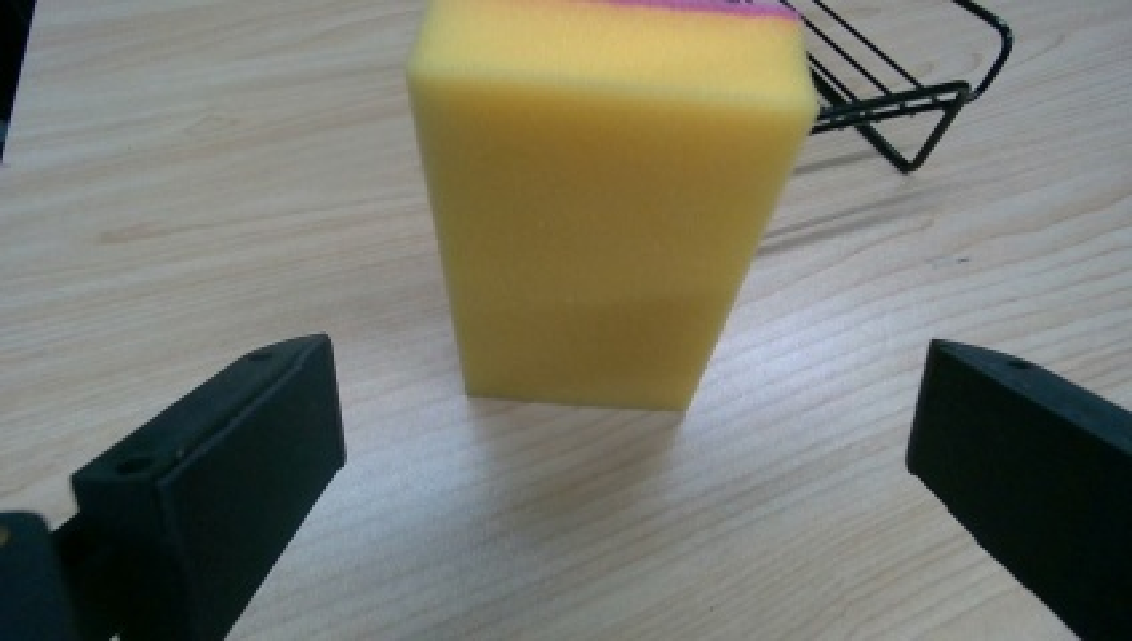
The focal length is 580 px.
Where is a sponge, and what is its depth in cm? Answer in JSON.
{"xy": [615, 113], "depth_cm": 9.8}
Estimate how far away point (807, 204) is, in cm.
24.0
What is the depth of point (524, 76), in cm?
9.6
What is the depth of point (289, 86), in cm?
26.8
